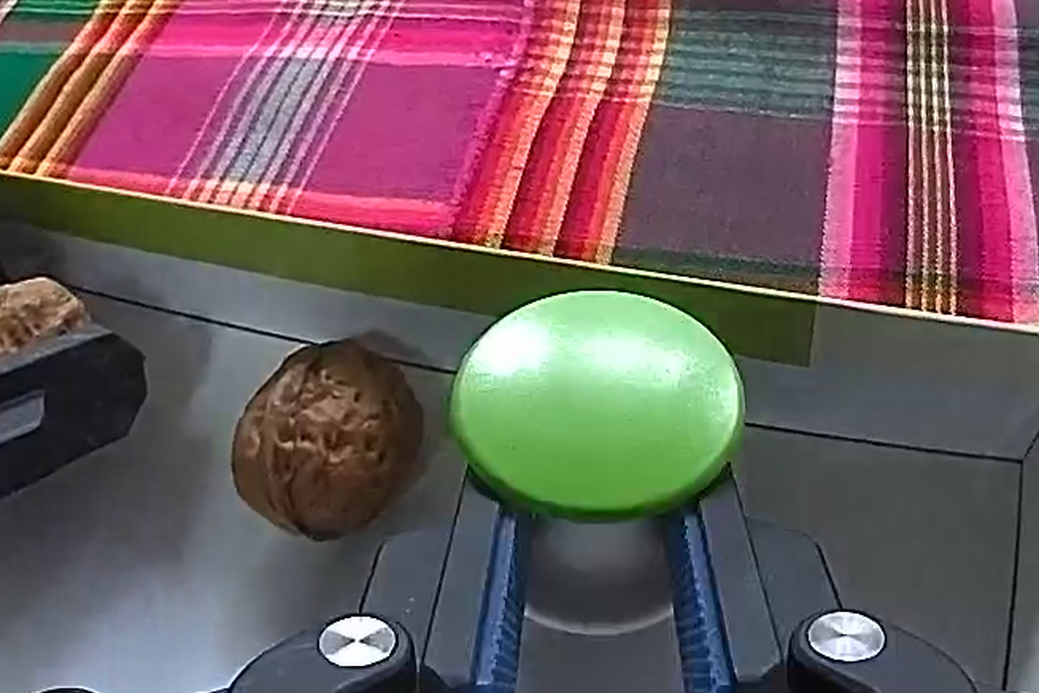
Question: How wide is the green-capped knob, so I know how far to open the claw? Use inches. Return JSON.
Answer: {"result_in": 1.3}

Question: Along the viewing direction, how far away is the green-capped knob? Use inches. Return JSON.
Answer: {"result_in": 4.2}

